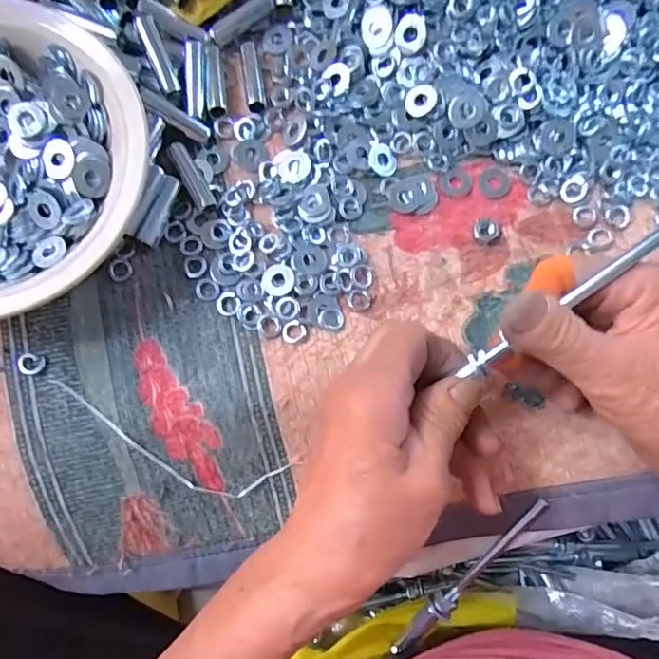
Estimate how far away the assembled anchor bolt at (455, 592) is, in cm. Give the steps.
Endpoints: (547, 501), (392, 657)
Physical span ≈ 13.5 cm
Span in the image = √((547 − 392)² + (657 − 501)²) = 220 px
Focal length ≈ 530 px
Depth = focal length × physical span / span in the image = 530 × 13.5 / 220 = 32.5 cm
